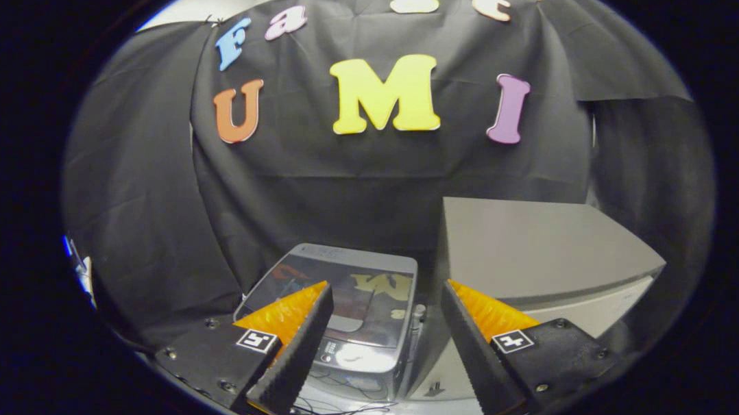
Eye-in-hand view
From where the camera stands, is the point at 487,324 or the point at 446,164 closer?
point at 487,324

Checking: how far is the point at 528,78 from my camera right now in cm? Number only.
47.8

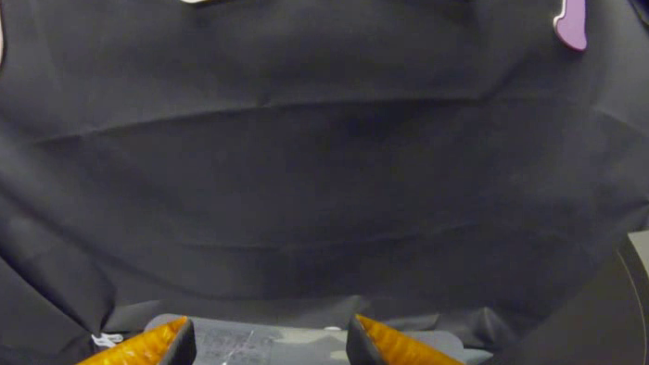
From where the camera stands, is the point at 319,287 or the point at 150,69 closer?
point at 150,69

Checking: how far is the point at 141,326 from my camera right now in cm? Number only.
79.2

